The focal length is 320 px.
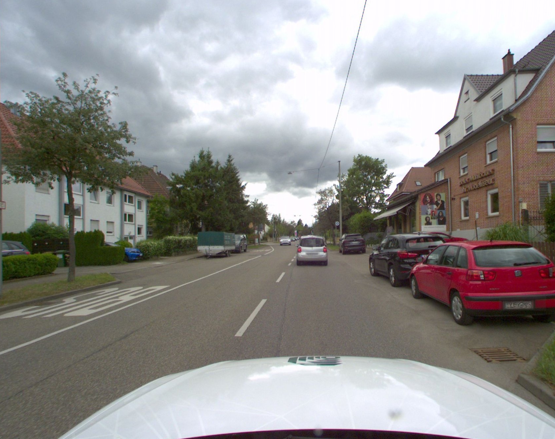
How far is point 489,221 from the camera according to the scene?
18931 millimetres

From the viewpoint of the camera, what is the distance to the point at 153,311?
22.6ft

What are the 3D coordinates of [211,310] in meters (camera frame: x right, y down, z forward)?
(-1.35, 1.87, 6.74)

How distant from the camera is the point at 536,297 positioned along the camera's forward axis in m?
4.61

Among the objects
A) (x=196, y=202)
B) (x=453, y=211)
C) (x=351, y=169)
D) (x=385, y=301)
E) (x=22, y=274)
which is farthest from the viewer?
(x=351, y=169)

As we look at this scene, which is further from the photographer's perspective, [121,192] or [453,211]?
[121,192]

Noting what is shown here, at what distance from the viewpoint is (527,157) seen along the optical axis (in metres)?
16.2

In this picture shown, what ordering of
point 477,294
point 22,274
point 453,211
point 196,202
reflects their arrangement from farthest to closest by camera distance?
1. point 196,202
2. point 453,211
3. point 22,274
4. point 477,294

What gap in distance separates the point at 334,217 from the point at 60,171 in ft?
131

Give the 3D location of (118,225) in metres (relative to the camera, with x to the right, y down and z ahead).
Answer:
(-15.35, 0.67, 33.07)

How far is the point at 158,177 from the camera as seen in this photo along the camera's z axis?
50.8 metres

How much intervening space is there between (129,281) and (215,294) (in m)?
5.66

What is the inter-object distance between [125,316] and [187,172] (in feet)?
125

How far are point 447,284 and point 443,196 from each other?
22.0 m

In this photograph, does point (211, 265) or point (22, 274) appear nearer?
point (22, 274)

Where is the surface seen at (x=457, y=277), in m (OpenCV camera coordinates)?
(3.08, 0.97, 5.13)

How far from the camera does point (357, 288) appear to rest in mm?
9015

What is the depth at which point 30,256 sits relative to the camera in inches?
543

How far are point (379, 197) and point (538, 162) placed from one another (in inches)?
1119

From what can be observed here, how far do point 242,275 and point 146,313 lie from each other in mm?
6298

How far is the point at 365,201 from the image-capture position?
160ft

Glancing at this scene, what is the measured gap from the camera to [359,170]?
4646cm

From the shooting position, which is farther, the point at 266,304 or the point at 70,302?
the point at 70,302
